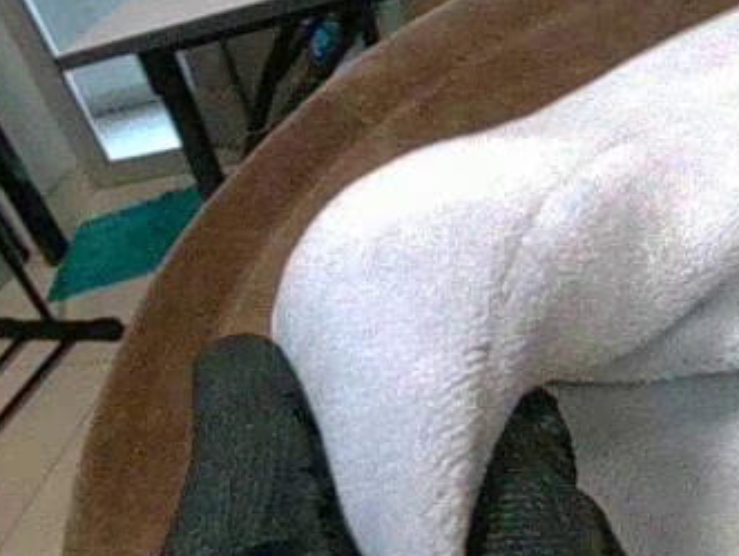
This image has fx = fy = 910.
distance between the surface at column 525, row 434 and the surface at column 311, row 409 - 1.6cm.
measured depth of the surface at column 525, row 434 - 6.7cm.
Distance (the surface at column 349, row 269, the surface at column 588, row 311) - 2.1cm.
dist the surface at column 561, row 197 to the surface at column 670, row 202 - 2.2cm.
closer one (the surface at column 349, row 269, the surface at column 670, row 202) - The surface at column 349, row 269.
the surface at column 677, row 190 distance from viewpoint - 9.6cm.
